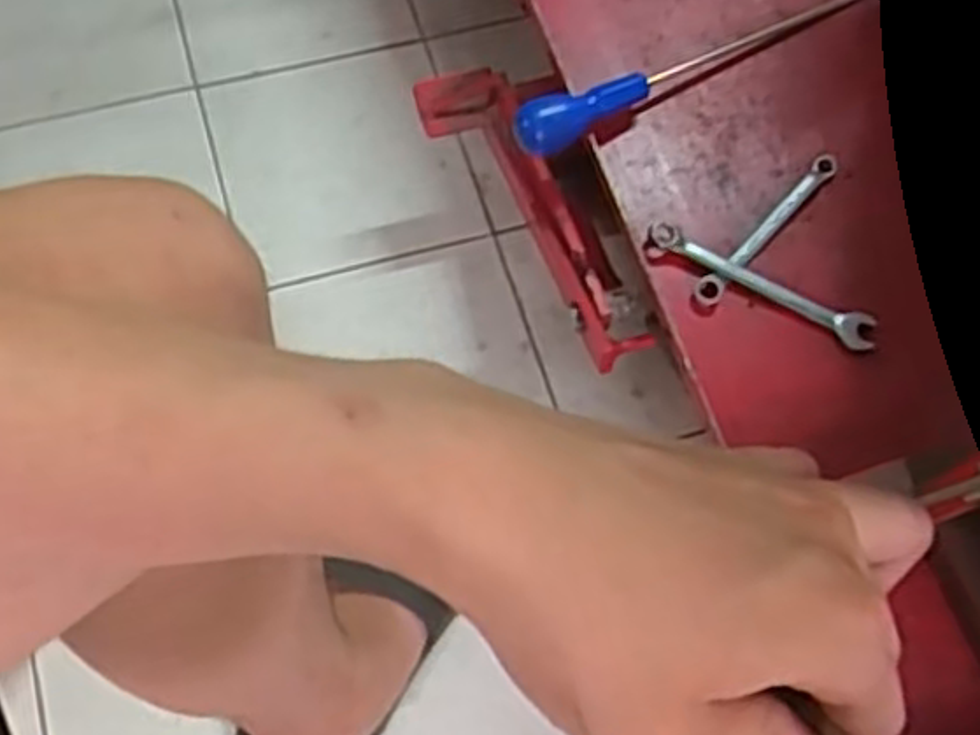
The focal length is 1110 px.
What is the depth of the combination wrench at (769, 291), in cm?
67.1
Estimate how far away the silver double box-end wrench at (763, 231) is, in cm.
68.6
